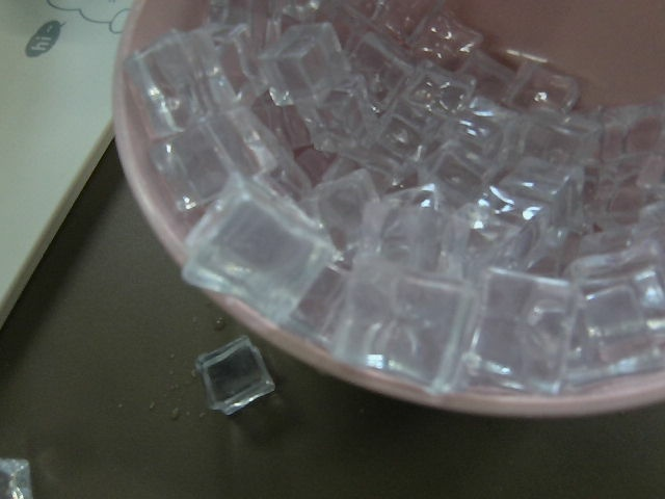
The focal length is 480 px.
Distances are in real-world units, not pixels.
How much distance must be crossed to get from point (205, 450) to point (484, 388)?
0.120 m

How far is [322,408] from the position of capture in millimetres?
186

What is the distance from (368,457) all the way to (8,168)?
0.218 metres

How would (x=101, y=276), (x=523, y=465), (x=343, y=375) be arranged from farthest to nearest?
(x=101, y=276) > (x=523, y=465) > (x=343, y=375)

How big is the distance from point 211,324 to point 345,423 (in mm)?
68

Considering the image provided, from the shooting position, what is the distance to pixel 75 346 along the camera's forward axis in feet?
0.666

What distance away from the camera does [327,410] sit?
185mm

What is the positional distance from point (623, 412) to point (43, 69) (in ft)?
1.060

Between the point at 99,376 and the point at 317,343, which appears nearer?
the point at 317,343

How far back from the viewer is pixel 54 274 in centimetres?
21.7

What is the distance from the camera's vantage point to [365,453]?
0.584 feet

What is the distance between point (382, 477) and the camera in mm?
174

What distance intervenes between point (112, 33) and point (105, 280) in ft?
0.489

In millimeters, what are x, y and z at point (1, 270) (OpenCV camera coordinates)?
(-148, 8, 214)

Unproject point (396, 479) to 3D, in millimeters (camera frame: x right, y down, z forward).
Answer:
(23, 82, 174)

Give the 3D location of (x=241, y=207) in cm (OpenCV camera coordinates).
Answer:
(-2.2, -1.1, 11.6)

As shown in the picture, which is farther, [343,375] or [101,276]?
[101,276]

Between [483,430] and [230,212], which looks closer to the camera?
[230,212]

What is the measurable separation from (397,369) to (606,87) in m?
0.195

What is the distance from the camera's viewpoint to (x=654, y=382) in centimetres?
10.7

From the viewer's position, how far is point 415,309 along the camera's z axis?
116mm

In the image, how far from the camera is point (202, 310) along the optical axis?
0.206 meters

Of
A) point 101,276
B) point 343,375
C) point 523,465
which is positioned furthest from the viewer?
point 101,276
